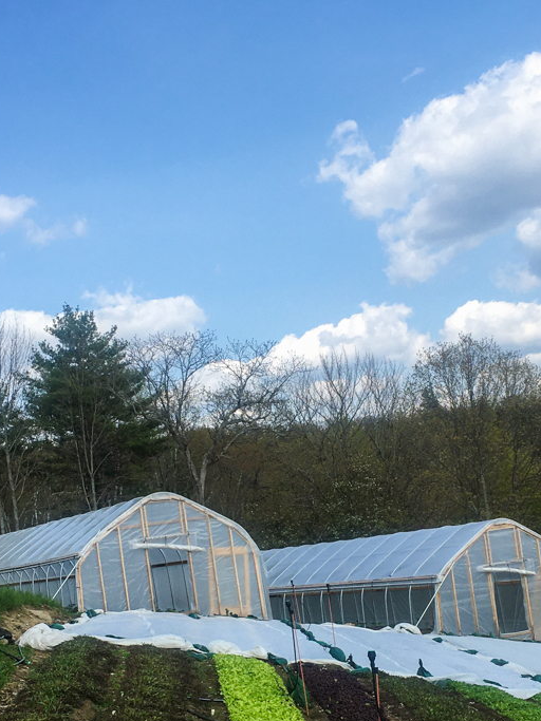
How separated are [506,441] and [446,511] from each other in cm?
478

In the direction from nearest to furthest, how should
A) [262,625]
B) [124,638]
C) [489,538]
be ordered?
1. [124,638]
2. [262,625]
3. [489,538]

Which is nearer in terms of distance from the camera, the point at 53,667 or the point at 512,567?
the point at 53,667

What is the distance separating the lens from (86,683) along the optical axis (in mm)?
8265

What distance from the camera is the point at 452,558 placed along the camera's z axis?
2024cm

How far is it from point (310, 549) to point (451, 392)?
59.3 ft

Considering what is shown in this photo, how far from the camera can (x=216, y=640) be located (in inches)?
503

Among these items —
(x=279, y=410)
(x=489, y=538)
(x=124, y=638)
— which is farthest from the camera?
(x=279, y=410)

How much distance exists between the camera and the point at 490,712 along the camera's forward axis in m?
9.37

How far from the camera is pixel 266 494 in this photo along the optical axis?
4366cm

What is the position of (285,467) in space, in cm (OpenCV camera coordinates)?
(83, 578, 4277)

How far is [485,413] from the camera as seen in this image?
40558 mm

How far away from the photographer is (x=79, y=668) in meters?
8.84

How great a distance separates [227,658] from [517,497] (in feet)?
103

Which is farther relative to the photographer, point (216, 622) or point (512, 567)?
point (512, 567)

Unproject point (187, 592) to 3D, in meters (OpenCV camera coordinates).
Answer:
(-2.16, 6.06, 20.49)

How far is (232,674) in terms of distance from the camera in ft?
32.8

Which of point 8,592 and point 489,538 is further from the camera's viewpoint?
point 489,538

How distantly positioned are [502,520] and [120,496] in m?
23.4

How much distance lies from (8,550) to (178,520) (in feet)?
20.6

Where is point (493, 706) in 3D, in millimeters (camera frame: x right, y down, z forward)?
(2768, 4291, 9520)

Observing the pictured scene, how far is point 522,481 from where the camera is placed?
40957 mm

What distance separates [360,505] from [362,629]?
1962 cm
